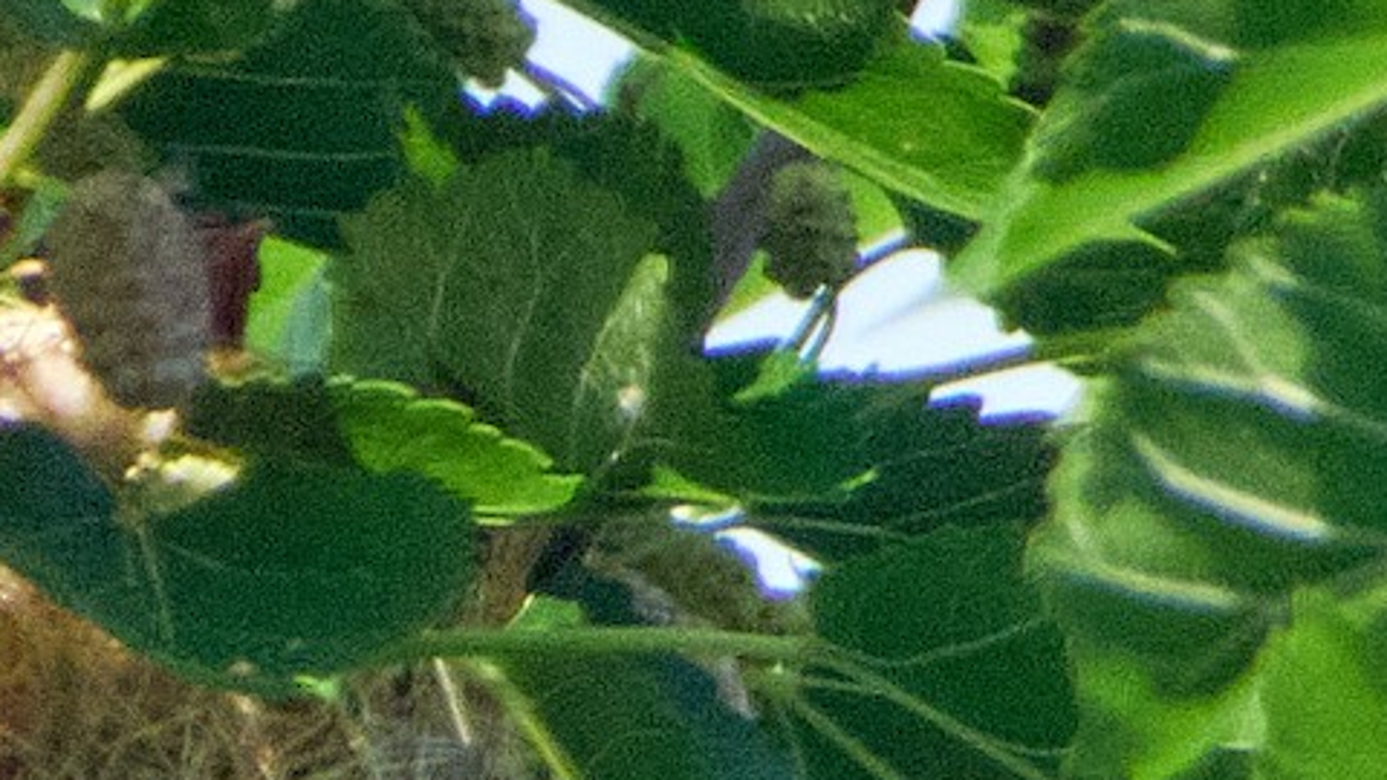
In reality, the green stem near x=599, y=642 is 0.3 centimeters wide.
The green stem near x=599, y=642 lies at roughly 61.4 centimeters from the camera.
